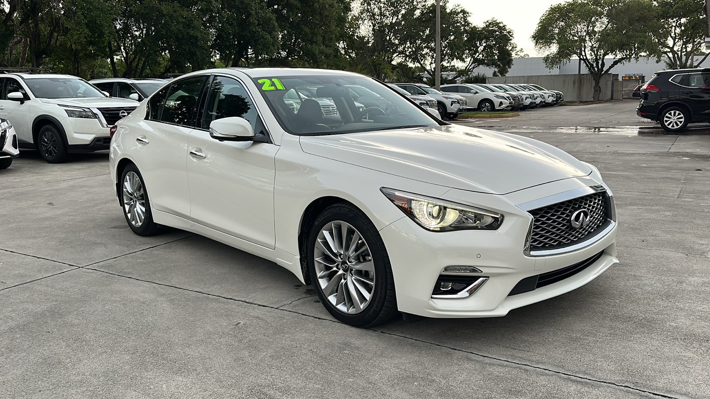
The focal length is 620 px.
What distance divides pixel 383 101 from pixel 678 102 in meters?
13.9

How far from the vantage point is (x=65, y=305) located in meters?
4.23

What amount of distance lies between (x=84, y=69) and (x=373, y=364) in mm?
43386

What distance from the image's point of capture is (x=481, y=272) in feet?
10.9

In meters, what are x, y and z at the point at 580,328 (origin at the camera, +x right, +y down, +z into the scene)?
(1.34, 0.77, 3.69)

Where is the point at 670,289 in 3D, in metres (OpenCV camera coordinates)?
(2.16, 0.62, 4.28)

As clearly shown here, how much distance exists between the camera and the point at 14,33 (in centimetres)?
2528

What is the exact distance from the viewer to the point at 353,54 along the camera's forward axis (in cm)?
4712

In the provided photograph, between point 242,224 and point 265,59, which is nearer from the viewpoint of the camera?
point 242,224

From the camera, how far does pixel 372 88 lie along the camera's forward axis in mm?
5305

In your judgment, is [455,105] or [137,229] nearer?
[137,229]

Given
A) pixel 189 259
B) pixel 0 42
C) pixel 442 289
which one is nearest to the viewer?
pixel 442 289

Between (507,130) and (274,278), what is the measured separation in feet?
53.6

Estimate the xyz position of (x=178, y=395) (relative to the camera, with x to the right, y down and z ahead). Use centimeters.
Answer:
(-85, 95, 301)

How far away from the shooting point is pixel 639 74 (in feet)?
231

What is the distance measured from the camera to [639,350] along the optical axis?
338 cm

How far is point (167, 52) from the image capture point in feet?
92.5

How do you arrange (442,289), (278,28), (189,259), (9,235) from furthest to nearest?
(278,28)
(9,235)
(189,259)
(442,289)

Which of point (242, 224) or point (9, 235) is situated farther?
point (9, 235)

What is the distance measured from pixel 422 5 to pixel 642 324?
154 ft

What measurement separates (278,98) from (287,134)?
46 cm

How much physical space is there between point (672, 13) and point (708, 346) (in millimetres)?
53271

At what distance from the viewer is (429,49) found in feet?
159
